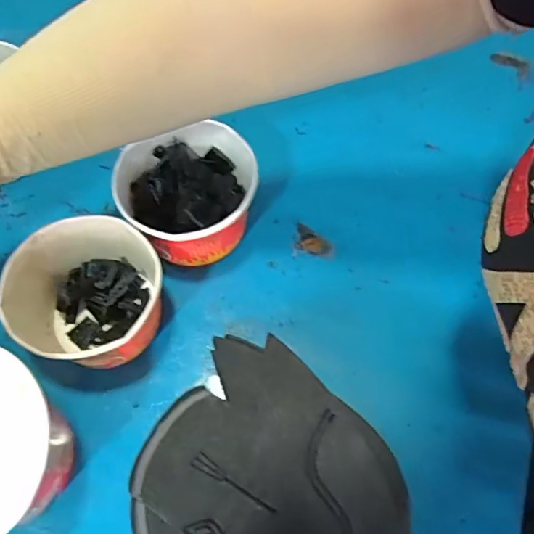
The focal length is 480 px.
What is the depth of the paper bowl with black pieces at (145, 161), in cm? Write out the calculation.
Opposite edges: (111, 184), (258, 184)
True span: about 13.6 cm
Span in pixels = 258 - 111 = 147 px
Distance = focal length * true span / span in pixels = 480 * 13.6 / 147 = 44.4 cm
